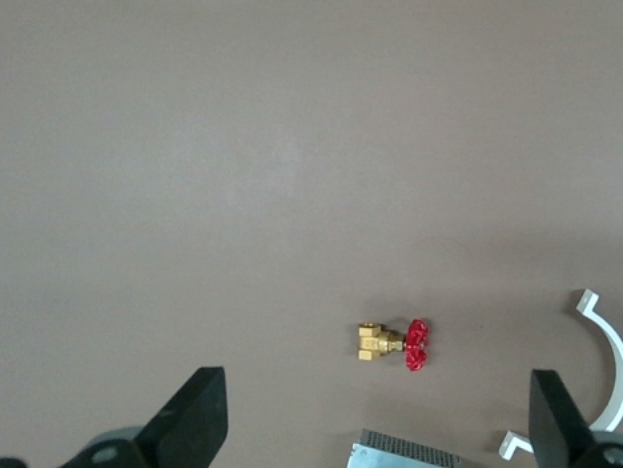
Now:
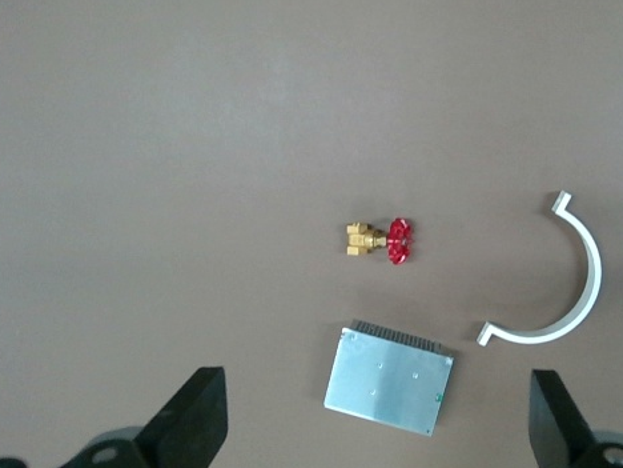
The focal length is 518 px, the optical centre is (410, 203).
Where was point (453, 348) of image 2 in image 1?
[473, 461]
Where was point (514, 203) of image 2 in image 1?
[537, 302]
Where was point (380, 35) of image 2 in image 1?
[396, 125]
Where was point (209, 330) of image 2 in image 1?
hidden
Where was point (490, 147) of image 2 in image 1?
[511, 242]
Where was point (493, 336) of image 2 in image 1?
[518, 449]
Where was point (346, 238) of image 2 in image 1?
[358, 340]
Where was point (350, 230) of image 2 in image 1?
[363, 332]
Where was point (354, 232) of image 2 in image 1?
[367, 335]
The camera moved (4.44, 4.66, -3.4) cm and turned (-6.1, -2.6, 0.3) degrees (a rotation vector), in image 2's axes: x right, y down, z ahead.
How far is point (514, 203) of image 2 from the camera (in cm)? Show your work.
Match in image 1: (537, 302)
Lens distortion: small
Without the rotation = (537, 302) rotated by (6.1, 2.6, -0.3) degrees = (561, 246)
Disparity in x = 561 - 514 = 47 px
Pixels from centre = 561 - 410 = 151 px
Depth = (focal length * move right - pixels from centre * move ahead) / disparity = (518 * 4.44 - 151 * (-3.4)) / 47 = (2299.92 - (-513.4)) / 47 = 2813.32 / 47 = 59.9 cm
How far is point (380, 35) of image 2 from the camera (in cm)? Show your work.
Match in image 1: (396, 125)
Lens distortion: small
Without the rotation = (396, 125) rotated by (6.1, 2.6, -0.3) degrees = (419, 67)
Disparity in x = 419 - 380 = 39 px
Pixels from centre = 419 - 410 = 9 px
Depth = (focal length * move right - pixels from centre * move ahead) / disparity = (518 * 4.44 - 9 * (-3.4)) / 39 = (2299.92 - (-30.6)) / 39 = 2330.52 / 39 = 59.8 cm
